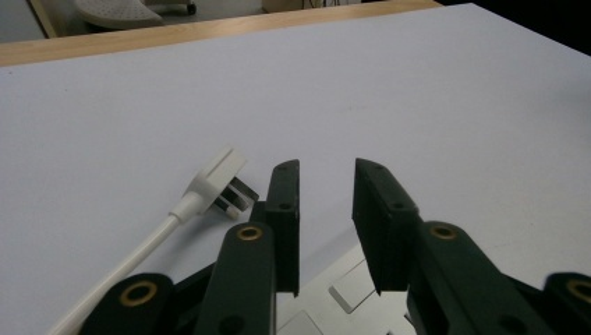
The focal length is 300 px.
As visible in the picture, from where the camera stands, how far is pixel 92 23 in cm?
148.3

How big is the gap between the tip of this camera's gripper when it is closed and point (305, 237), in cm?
8.0

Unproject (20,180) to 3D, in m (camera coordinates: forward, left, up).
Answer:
(0.191, 0.176, -0.008)

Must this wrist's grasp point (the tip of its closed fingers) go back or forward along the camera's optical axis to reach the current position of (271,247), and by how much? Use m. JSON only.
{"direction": "back", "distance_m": 0.048}

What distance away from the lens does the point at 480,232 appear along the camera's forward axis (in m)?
0.202

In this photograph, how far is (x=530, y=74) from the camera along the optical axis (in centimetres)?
37.5

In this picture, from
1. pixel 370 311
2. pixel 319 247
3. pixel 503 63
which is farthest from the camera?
pixel 503 63

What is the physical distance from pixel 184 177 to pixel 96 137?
80mm

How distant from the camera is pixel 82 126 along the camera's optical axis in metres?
0.231

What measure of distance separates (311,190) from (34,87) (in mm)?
252

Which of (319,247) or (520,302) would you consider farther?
(319,247)

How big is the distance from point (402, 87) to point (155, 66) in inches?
9.97

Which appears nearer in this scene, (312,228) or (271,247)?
(271,247)

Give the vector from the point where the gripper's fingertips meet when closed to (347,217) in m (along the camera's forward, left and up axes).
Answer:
(0.086, -0.025, -0.025)

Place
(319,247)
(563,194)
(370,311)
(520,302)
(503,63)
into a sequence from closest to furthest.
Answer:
(520,302), (370,311), (319,247), (563,194), (503,63)

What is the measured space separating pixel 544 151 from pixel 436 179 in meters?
0.124

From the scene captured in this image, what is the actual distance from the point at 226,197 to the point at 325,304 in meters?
0.081

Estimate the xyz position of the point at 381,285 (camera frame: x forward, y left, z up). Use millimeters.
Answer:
(81, -23, -31)

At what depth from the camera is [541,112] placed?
316 millimetres

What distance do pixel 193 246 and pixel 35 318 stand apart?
0.247ft

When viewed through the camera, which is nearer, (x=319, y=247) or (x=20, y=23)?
(x=319, y=247)

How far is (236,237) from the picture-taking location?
0.225 feet

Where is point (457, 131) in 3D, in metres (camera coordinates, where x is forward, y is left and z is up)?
(0.276, -0.148, 0.033)

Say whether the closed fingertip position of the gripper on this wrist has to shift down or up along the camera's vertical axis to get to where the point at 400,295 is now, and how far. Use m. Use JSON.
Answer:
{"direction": "down", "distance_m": 0.052}

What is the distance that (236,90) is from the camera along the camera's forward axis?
28.5 centimetres

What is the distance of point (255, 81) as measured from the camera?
29.8 centimetres

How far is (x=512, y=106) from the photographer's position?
31.7 centimetres
